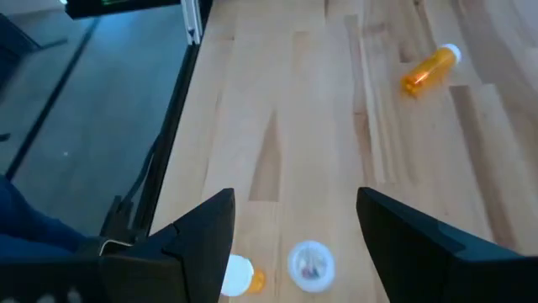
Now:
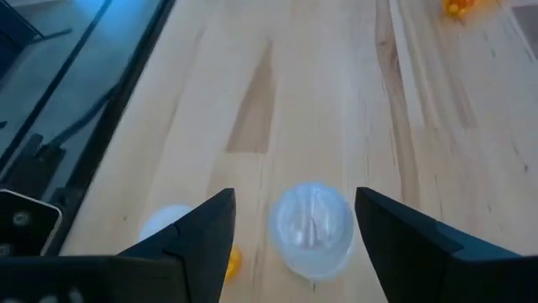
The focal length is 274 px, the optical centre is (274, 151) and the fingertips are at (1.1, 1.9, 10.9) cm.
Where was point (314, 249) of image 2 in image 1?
[315, 279]
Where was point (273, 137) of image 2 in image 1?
[282, 190]
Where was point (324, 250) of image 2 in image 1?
[320, 280]
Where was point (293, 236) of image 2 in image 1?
[303, 273]
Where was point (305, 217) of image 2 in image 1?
[309, 262]
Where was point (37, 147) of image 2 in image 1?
[117, 204]
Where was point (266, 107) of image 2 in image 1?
[275, 165]
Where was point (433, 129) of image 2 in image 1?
[391, 183]
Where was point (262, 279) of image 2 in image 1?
[280, 292]
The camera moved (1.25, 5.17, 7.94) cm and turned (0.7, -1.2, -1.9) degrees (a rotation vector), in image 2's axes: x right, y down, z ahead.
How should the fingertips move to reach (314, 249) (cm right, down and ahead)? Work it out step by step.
In image 1: (315, 279)
Lens distortion: small
With the camera's turn undone = (315, 279) rotated by (-0.7, 1.2, 1.9) degrees = (317, 285)
Parallax in y = 285 − 249 = 36 px
Pixels from centre = 285 − 151 = 134 px
Depth = (focal length × move down − pixels from centre × move ahead) / parallax = (274 × 5.17 − 134 × 7.94) / 36 = (1416.58 − 1063.96) / 36 = 352.62 / 36 = 9.8 cm
Right of the camera = (x − centre x) × depth / focal length = (314 − 274) × 9.8 / 274 = 1.4 cm
Down from the camera = (y − centre y) × depth / focal length = (249 − 151) × 9.8 / 274 = 3.5 cm
Offset = (right, down, depth) − fingertips = (1.4, 3.5, 9.8) − (1.1, 1.9, 10.9) = (0.3, 1.6, -1.1) cm
Is that point where the fingertips would close? maybe
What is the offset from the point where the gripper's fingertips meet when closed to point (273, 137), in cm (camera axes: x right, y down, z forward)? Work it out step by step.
In image 1: (282, 190)
Lens distortion: small
With the camera's turn undone = (282, 190) rotated by (-0.7, 1.2, 1.9) degrees = (286, 194)
Parallax in y = 194 − 137 = 57 px
Pixels from centre = 194 − 151 = 43 px
Depth = (focal length × move down − pixels from centre × move ahead) / parallax = (274 × 5.17 − 43 × 7.94) / 57 = (1416.58 − 341.42) / 57 = 1075.16 / 57 = 18.9 cm
Right of the camera = (x − centre x) × depth / focal length = (273 − 274) × 18.9 / 274 = -0.1 cm
Down from the camera = (y − centre y) × depth / focal length = (137 − 151) × 18.9 / 274 = -1.0 cm
Offset = (right, down, depth) − fingertips = (-0.1, -1.0, 18.9) − (1.1, 1.9, 10.9) = (-1.2, -2.9, 8.0) cm
Is that point where the fingertips would close? no
